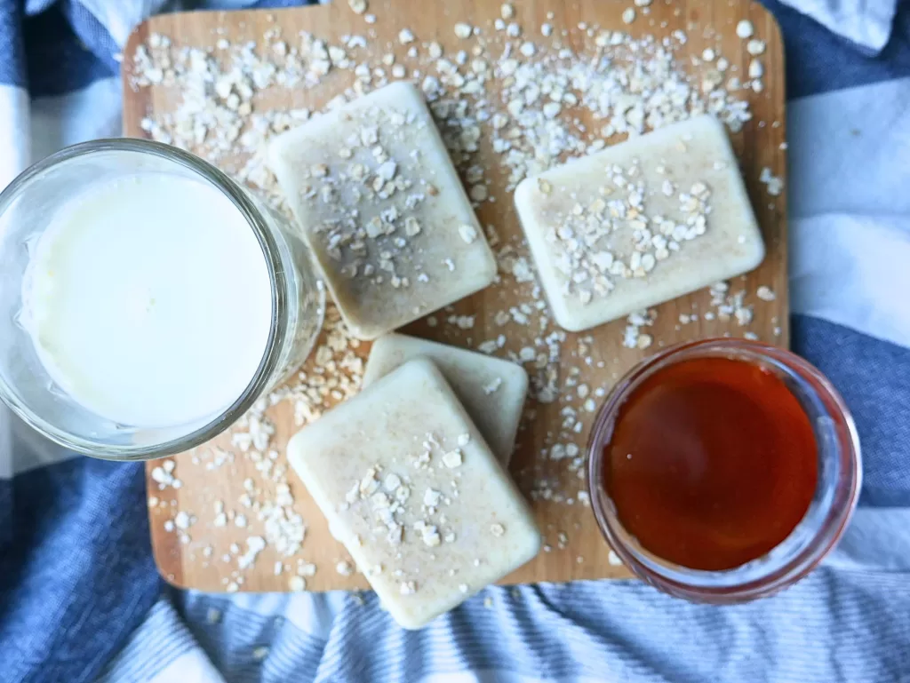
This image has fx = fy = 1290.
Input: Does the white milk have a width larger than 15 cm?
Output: No.
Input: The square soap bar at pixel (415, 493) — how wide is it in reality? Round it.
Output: Around 6 cm.
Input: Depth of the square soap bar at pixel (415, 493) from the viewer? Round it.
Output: Around 42 cm.
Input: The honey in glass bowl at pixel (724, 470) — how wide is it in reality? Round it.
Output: Around 9 cm.
